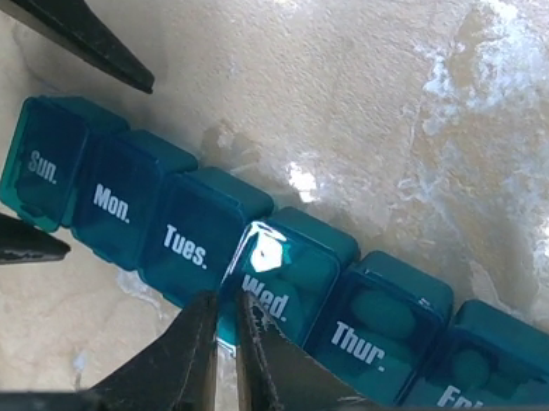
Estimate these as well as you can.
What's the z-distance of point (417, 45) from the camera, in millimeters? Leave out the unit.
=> 157
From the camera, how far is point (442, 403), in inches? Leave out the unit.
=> 5.5
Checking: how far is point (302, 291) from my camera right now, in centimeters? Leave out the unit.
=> 14.9
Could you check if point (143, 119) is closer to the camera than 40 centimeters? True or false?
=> true
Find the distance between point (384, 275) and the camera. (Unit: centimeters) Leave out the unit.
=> 14.8
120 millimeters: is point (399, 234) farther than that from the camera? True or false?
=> true
